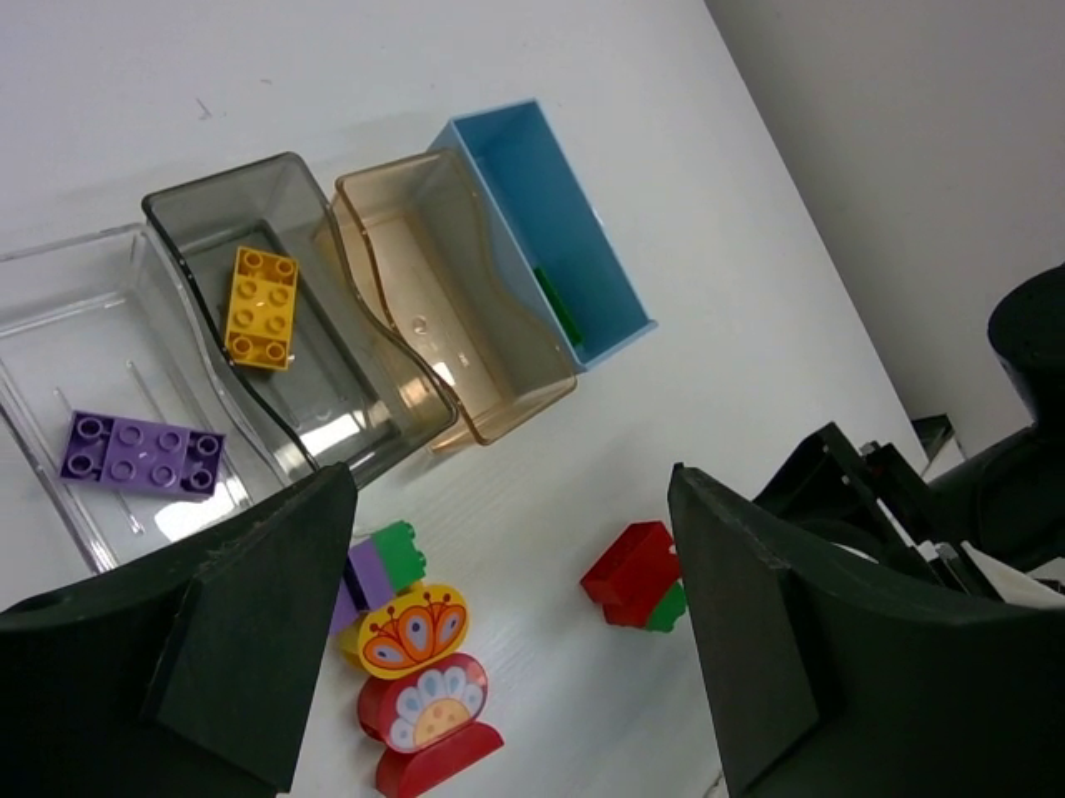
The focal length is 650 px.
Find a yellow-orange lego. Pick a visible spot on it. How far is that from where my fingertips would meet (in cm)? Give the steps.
Where the fingertips would meet: pixel (509, 480), depth ≈ 14.9 cm
Yellow-orange lego: pixel (263, 275), depth ≈ 35.0 cm
Forward = object depth − fingertip depth = 35.0 − 14.9 = 20.1 cm
Right of the fingertips ≈ -14.2 cm
Down from the fingertips ≈ -8.6 cm
Straight-line distance = √(forward² + right² + down²) = √(20.1² + (-14.2)² + (-8.6)²) = 26.1 cm
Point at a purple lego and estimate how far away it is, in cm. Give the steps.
Location: (120, 453)
Edge pixels: (136, 491), (147, 422)
Span in pixels = √((147 − 136)² + (491 − 422)²) = 70 px
Actual span ≈ 3.2 cm
Distance = focal length × actual span / span in pixels = 650 × 3.2 / 70 = 29.7 cm
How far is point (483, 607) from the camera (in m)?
0.397
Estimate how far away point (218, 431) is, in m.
0.336
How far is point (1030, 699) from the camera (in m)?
0.046
